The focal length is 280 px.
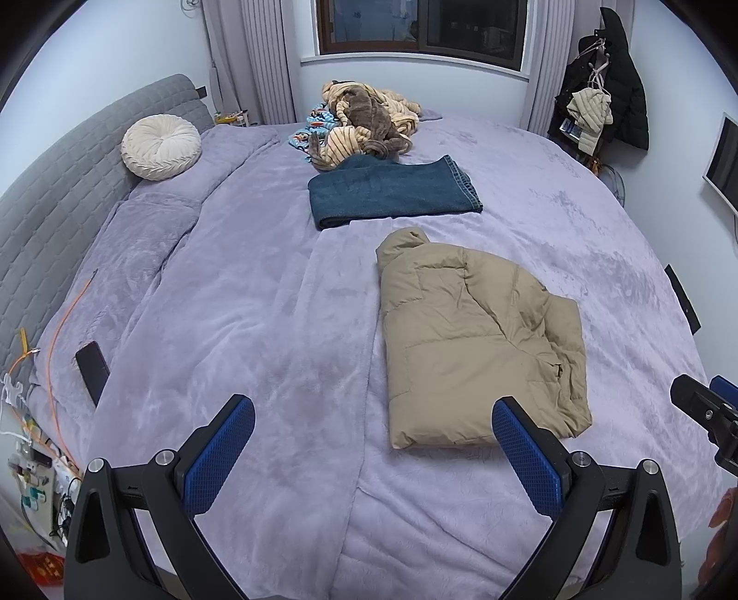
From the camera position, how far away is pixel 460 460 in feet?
1.151

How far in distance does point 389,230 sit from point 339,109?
1.909ft

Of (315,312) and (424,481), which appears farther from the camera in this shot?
(315,312)

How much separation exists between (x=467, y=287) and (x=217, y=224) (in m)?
0.623

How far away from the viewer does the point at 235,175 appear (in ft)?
3.077

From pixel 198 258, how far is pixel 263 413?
16.28 inches

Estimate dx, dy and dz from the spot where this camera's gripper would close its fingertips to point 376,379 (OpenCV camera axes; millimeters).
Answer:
(9, 64, 302)

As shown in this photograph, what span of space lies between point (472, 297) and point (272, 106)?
6.550ft

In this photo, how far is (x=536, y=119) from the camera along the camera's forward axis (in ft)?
4.360

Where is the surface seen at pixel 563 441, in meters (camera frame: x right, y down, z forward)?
(0.300, 0.195, 0.339)

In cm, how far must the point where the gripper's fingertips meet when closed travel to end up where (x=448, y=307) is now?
27.0

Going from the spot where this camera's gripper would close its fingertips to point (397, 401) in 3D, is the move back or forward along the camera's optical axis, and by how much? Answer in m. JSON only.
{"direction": "forward", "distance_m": 0.209}

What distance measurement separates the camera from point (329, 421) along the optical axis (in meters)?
0.391

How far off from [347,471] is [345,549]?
11.5 cm

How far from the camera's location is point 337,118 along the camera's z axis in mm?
854

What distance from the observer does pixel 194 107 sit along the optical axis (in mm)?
1041

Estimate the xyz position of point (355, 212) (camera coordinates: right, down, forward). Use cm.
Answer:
(-3.7, -24.6, 65.1)

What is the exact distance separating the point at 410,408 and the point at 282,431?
0.194 m

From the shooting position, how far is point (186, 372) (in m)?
0.415

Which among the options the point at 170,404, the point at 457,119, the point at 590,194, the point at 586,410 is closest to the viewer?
the point at 586,410

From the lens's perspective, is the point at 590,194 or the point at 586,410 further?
the point at 590,194

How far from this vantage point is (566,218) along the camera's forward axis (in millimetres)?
698

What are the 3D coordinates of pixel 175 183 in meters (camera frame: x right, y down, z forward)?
(-0.754, -0.507, 0.821)

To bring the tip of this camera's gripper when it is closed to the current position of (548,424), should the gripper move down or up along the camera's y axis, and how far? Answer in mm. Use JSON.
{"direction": "down", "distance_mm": 94}

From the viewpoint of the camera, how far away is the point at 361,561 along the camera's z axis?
0.262 m

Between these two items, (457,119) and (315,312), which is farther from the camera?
(457,119)

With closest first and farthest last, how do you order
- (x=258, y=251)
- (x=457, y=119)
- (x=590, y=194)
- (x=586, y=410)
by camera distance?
(x=586, y=410) → (x=258, y=251) → (x=590, y=194) → (x=457, y=119)
